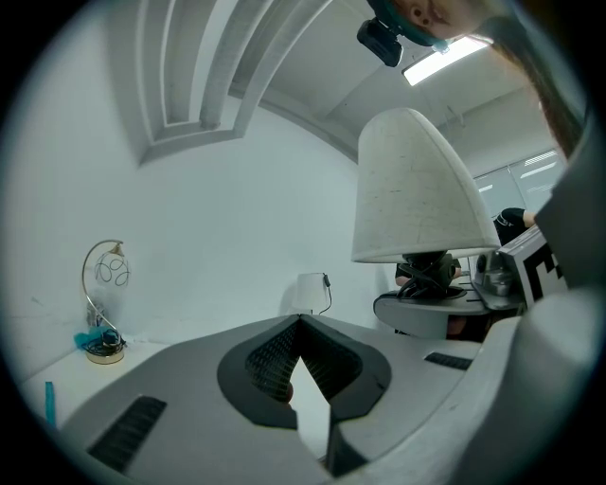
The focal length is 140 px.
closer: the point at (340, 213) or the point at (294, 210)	the point at (294, 210)
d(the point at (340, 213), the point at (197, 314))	124.0 centimeters
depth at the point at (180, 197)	57.0 centimeters
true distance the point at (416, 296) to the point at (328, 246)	94.7 centimeters
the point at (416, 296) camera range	12.6 centimeters
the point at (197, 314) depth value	52.8 centimeters
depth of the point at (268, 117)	99.0 centimeters
